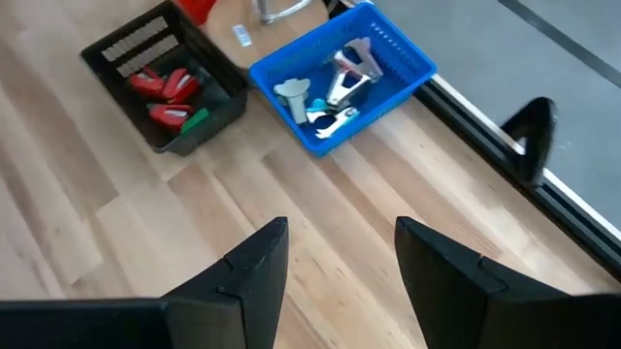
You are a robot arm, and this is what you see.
Question: Q: lateral offset of the blue basket at (389,73) from the end effector's fingertips. In millimetres, please.
Answer: 72 to the right

Question: In gripper-forward terms, how far away is the blue basket at (389,73) from the tips? In millimetres, please.
Answer: 280

